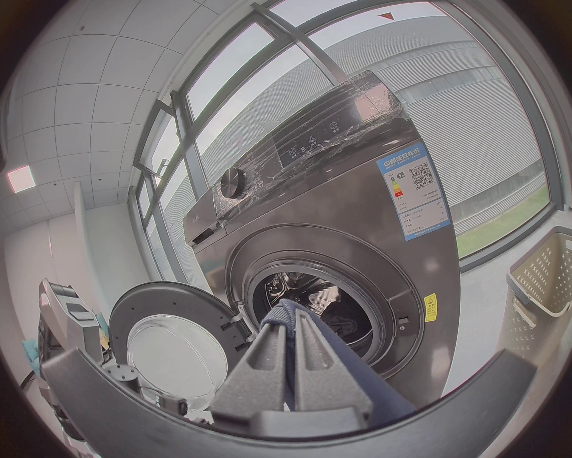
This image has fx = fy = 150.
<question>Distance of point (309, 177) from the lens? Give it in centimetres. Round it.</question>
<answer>22</answer>
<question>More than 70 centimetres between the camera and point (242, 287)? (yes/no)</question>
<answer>no</answer>
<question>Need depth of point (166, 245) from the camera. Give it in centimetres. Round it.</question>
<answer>202</answer>
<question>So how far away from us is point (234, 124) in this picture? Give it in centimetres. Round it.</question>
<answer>117</answer>
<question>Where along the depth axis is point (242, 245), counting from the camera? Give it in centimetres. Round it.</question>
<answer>33</answer>
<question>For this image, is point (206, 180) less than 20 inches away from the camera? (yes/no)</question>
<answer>no</answer>
